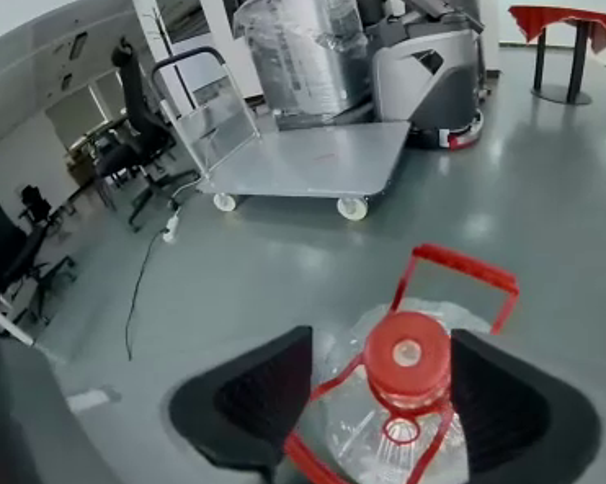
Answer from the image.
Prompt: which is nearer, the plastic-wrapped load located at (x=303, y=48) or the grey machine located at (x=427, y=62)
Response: grey machine

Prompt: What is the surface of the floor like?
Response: It is smooth and slightly shiny, with soft reflections of light.

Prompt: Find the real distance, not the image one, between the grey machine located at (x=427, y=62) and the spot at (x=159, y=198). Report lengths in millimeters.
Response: 2232

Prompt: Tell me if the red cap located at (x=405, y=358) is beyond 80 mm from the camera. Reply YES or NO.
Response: YES

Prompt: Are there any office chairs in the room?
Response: Yes, on the left side.

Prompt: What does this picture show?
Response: A dark two-fingered gripper is at the red cap of a clear plastic bottle with a red handle, in a room with a flat cart, office chairs and wrapped equipment.

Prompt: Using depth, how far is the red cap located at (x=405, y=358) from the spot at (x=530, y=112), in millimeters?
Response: 2020

